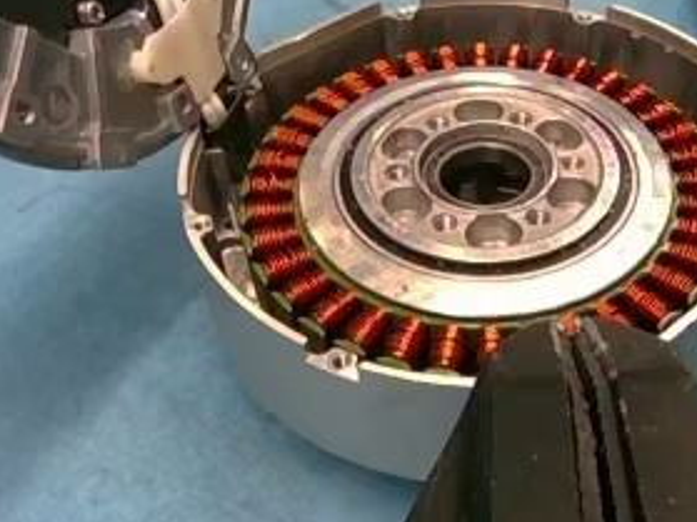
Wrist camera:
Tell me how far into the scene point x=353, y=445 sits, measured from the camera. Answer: ~0.139m
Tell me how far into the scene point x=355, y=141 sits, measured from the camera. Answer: ~0.163m
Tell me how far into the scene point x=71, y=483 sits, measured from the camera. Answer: ~0.156m
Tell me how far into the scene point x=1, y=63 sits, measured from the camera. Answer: ~0.128m
